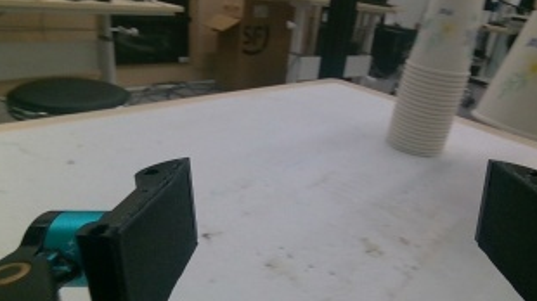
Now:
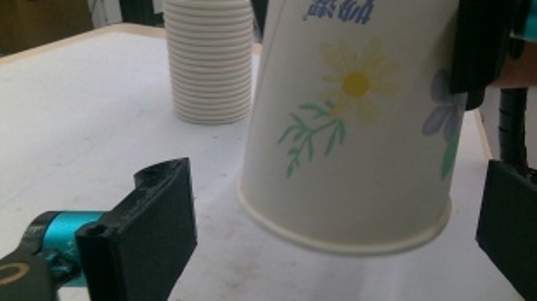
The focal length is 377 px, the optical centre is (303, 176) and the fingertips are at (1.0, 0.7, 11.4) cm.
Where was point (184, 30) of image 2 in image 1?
[418, 86]
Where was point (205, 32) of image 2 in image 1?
[432, 89]
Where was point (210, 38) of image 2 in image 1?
[434, 94]
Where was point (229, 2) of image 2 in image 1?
[455, 72]
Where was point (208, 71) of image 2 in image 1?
[426, 116]
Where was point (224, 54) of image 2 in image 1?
[439, 106]
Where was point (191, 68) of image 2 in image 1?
[414, 112]
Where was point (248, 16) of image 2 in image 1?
[464, 84]
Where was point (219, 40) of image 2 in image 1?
[439, 96]
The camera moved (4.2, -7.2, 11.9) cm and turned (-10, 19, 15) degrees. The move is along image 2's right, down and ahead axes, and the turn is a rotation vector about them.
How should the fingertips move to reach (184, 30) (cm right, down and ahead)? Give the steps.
In image 1: (418, 86)
Lens distortion: small
With the camera's turn undone = (418, 86) rotated by (10, -19, -15) degrees = (257, 6)
Disparity in x = 257 - 184 = 73 px
Pixels from centre = 257 - 303 = -46 px
Depth = (focal length * move right - pixels from centre * move ahead) / disparity = (377 * 4.2 - (-46) * 11.9) / 73 = (1583.4 - (-547.4)) / 73 = 2130.8 / 73 = 29.2 cm
Right of the camera = (x - centre x) * depth / focal length = (184 - 303) * 29.2 / 377 = -9.2 cm
Down from the camera = (y - centre y) * depth / focal length = (30 - 176) * 29.2 / 377 = -11.3 cm
Offset = (right, down, depth) - fingertips = (-9.2, -11.3, 29.2) - (1.0, 0.7, 11.4) = (-10.2, -12.0, 17.8) cm
If I closed now, would that point be between the fingertips? no
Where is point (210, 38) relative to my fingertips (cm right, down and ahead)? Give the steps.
In image 1: (434, 94)
Lens distortion: small
With the camera's turn undone = (434, 94) rotated by (10, -19, -15) degrees = (275, 12)
Disparity in x = 275 - 210 = 65 px
Pixels from centre = 275 - 303 = -28 px
Depth = (focal length * move right - pixels from centre * move ahead) / disparity = (377 * 4.2 - (-28) * 11.9) / 65 = (1583.4 - (-333.2)) / 65 = 1916.6 / 65 = 29.5 cm
Right of the camera = (x - centre x) * depth / focal length = (210 - 303) * 29.5 / 377 = -7.3 cm
Down from the camera = (y - centre y) * depth / focal length = (38 - 176) * 29.5 / 377 = -10.8 cm
Offset = (right, down, depth) - fingertips = (-7.3, -10.8, 29.5) - (1.0, 0.7, 11.4) = (-8.3, -11.5, 18.1) cm
If I closed now, would that point be between the fingertips? no
